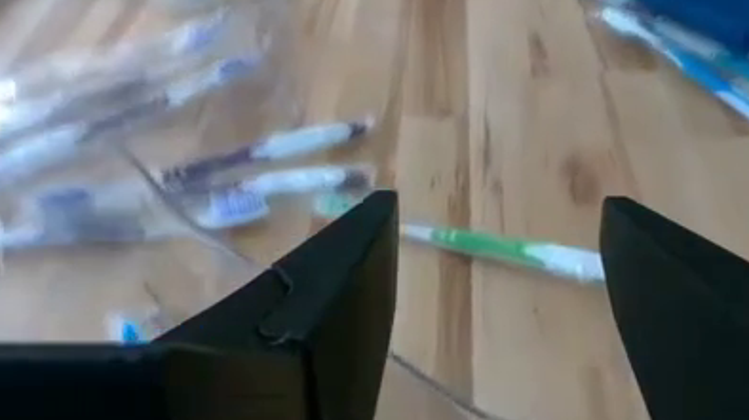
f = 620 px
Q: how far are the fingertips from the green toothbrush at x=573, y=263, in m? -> Around 0.215 metres to the green toothbrush at x=573, y=263.
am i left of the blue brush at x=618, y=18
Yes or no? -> Yes.
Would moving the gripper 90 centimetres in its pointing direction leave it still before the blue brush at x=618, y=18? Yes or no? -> No.
